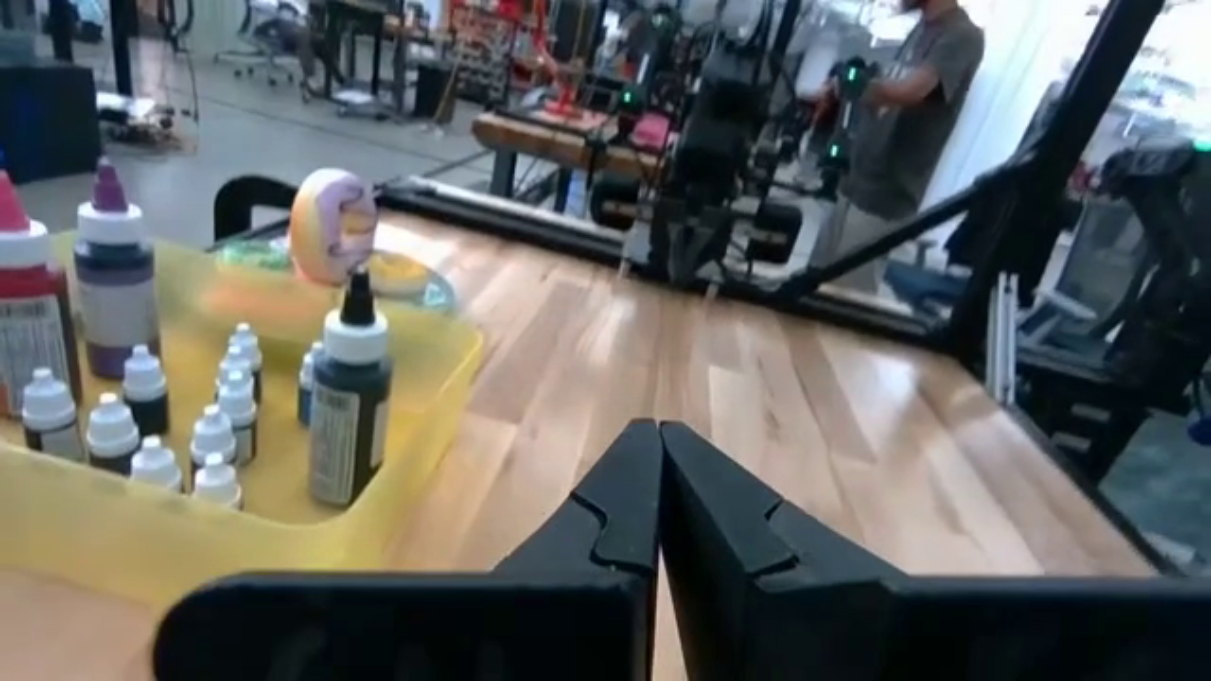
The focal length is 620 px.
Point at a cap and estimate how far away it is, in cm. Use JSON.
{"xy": [144, 384], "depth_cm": 29.8}
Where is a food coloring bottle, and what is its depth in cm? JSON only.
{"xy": [351, 394], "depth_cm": 27.0}
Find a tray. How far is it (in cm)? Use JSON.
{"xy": [123, 538], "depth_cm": 21.7}
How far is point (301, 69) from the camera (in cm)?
432.2
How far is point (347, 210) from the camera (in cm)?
44.6
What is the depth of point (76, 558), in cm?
22.3
